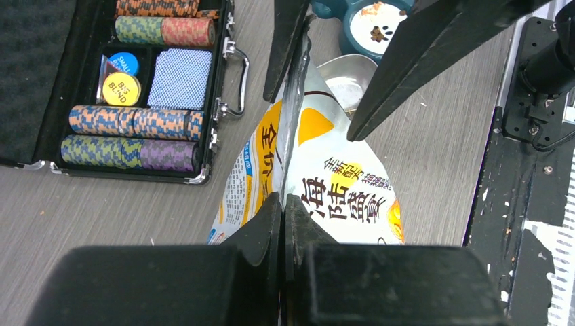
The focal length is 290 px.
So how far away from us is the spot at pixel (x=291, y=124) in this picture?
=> Approx. 135mm
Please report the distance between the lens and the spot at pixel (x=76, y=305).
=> Approx. 30mm
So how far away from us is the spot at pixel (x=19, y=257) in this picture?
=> Approx. 386mm
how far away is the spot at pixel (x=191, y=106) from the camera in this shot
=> Approx. 399mm
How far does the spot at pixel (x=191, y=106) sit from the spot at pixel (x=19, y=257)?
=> Approx. 304mm
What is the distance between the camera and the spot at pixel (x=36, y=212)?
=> Approx. 401mm
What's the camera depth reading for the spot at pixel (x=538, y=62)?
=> Approx. 386mm
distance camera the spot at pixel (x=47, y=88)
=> Approx. 396mm
